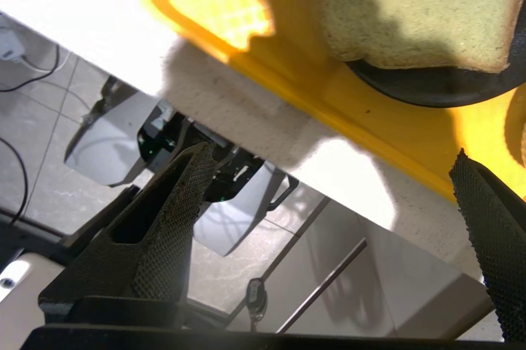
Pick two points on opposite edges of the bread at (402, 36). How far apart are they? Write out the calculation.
True size ≈ 12.8 cm
Edges: (324, 36), (513, 36)
Size in pixels = 513 − 324 = 189 px
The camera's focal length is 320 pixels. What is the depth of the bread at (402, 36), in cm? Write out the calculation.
Depth = focal length × true size ÷ size in pixels = 320 × 12.8 ÷ 189 = 21.7 cm
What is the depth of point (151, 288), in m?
0.076
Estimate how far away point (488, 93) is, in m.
0.230
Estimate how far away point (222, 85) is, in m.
0.246
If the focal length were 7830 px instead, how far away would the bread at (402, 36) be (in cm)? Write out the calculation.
Depth = focal length × true size ÷ size in pixels = 7830 × 12.8 ÷ 189 = 530.3 cm
